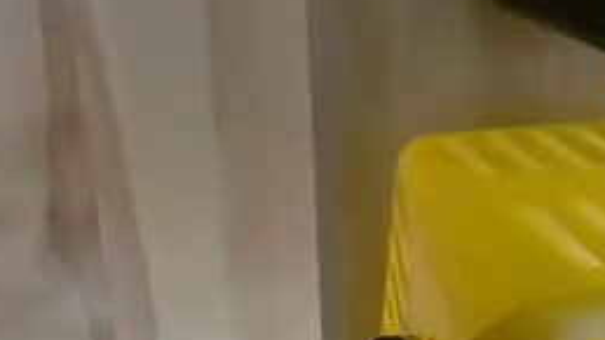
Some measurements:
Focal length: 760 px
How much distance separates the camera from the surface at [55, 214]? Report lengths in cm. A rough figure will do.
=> Approximately 27 centimeters
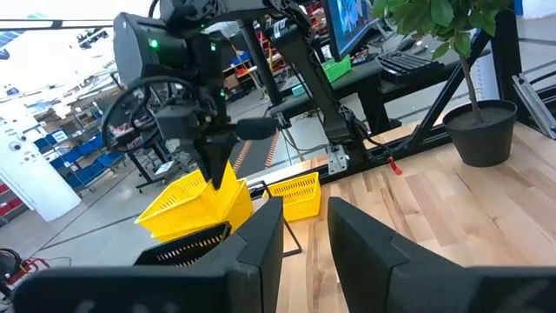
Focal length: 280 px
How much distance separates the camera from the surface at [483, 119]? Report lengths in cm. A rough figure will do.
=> Approximately 57 centimeters
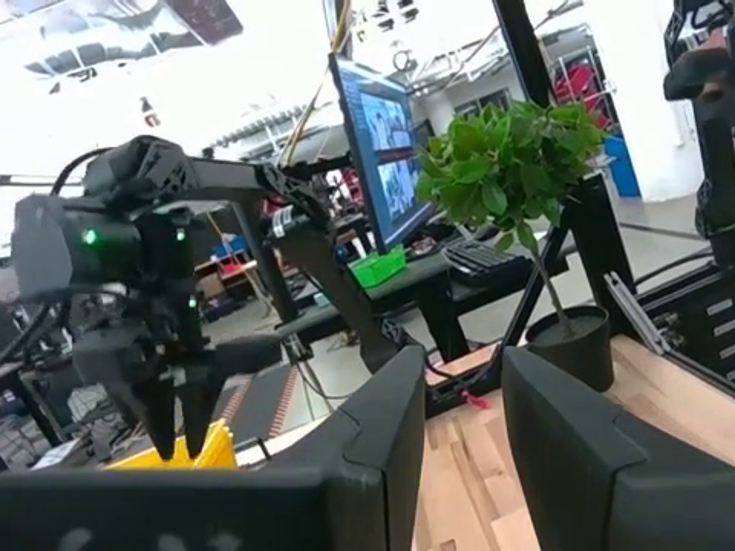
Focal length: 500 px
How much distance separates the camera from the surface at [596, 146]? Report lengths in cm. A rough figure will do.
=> Approximately 58 centimeters
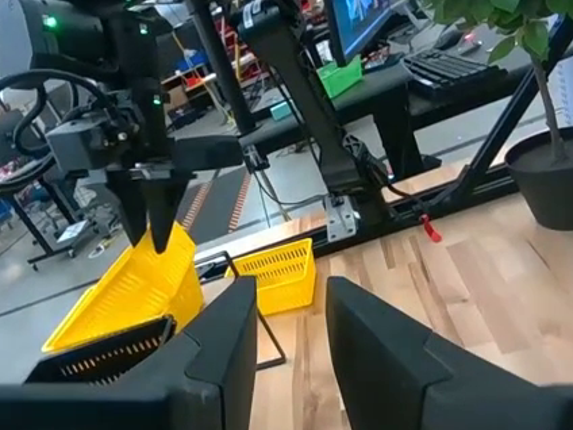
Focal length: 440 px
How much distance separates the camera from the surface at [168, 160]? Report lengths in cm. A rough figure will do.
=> Approximately 38 centimeters
